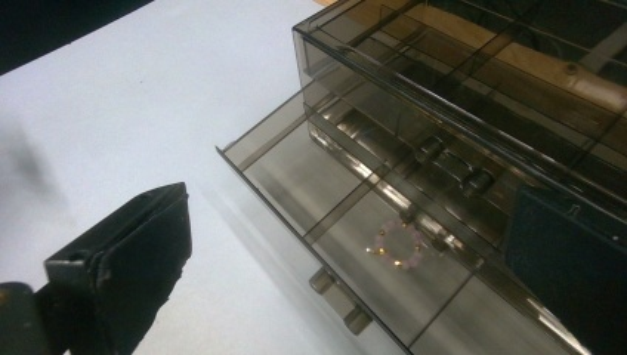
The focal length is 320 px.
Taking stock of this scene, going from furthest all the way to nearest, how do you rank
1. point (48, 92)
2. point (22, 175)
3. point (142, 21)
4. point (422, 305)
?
point (142, 21), point (48, 92), point (22, 175), point (422, 305)

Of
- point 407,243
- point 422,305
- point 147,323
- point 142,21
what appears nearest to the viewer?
point 147,323

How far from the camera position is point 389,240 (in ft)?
0.716

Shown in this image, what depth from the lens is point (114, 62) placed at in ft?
1.190

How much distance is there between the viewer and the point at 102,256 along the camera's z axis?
0.057m

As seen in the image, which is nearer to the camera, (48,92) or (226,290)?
(226,290)

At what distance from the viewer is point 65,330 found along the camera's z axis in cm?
5.6

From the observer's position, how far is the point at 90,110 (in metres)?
0.323

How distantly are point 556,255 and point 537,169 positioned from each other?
0.061 metres

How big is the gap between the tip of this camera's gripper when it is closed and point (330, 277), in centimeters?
6.5

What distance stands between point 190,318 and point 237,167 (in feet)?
0.339

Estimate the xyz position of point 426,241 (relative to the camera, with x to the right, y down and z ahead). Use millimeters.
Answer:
(76, 43, 215)

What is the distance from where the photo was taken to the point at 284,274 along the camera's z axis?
0.214 metres

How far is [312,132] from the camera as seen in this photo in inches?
10.30

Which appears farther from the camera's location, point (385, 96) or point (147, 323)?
point (385, 96)

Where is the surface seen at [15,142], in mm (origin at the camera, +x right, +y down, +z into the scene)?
(-289, -33, 310)

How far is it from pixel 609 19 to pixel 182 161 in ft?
1.002

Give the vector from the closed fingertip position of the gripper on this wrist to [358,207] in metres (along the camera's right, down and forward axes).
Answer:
(0.024, 0.016, 0.121)

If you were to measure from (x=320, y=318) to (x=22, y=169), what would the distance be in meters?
0.299

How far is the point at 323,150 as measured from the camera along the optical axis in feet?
0.869

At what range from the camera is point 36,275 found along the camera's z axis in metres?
0.233

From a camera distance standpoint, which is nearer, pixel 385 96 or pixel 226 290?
pixel 385 96

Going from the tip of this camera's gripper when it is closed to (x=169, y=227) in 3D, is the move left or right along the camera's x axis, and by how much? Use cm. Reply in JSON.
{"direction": "left", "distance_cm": 4.3}

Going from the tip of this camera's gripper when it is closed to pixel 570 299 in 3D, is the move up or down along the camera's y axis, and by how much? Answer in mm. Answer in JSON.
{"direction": "down", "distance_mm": 20}

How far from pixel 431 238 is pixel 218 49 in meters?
0.295

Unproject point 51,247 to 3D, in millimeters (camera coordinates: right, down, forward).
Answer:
(-201, 54, 244)

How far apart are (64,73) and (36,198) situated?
0.563 ft
